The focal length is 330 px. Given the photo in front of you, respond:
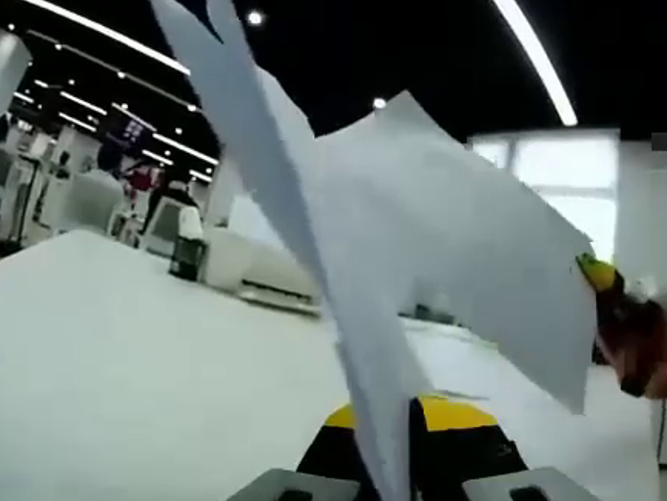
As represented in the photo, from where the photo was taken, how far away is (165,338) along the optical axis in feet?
1.115

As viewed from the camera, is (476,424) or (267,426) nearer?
(476,424)

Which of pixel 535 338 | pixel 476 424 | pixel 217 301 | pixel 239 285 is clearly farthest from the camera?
pixel 239 285

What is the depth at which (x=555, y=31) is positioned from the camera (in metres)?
1.615

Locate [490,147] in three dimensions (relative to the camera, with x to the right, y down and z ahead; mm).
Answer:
(1603, -1092, 2978)

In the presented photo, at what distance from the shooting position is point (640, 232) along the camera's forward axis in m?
1.625

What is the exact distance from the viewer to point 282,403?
0.284m

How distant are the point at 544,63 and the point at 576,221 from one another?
1.317 metres

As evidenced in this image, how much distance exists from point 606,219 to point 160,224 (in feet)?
10.983

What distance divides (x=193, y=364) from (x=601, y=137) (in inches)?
126.98

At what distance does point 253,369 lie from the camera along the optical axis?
35.0 centimetres

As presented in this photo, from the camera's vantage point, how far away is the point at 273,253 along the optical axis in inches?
32.76

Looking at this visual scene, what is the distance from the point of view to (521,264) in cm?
24.4

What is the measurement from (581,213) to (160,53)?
4801 millimetres

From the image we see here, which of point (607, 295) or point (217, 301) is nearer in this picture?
point (607, 295)

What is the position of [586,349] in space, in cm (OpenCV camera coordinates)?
(22.2, 9.4, 21.8)

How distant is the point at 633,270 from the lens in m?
1.615
